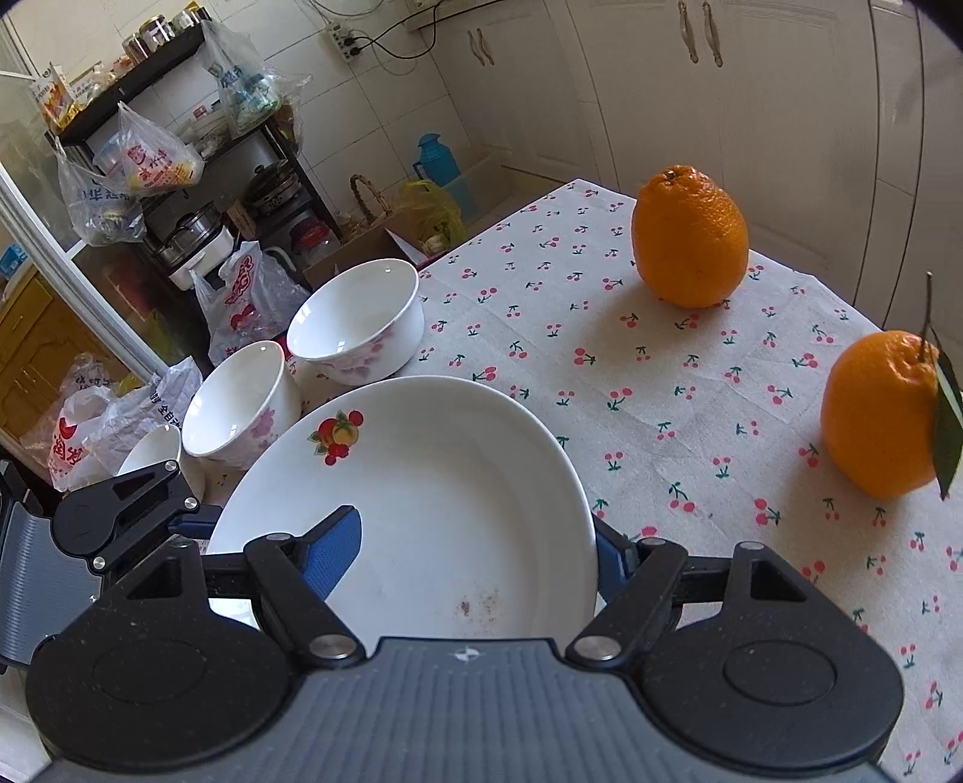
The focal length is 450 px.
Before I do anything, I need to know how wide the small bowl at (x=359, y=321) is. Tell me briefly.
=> 101 mm
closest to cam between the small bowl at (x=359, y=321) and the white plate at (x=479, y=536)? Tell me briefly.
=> That would be the white plate.
